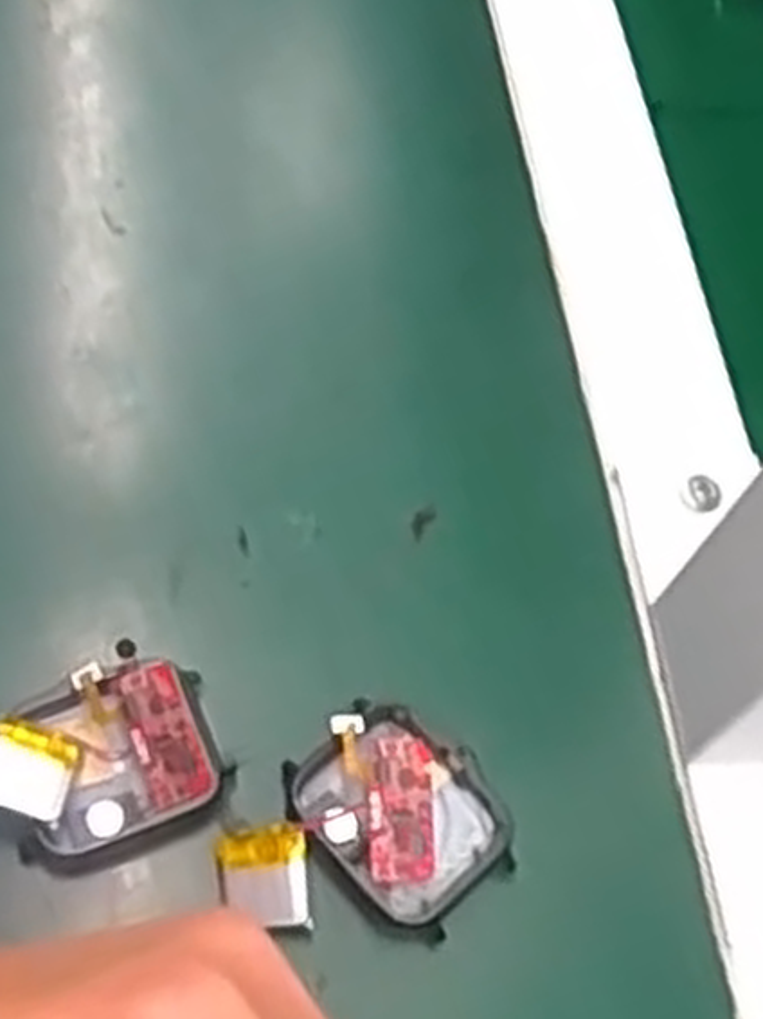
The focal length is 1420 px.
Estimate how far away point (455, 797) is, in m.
0.31
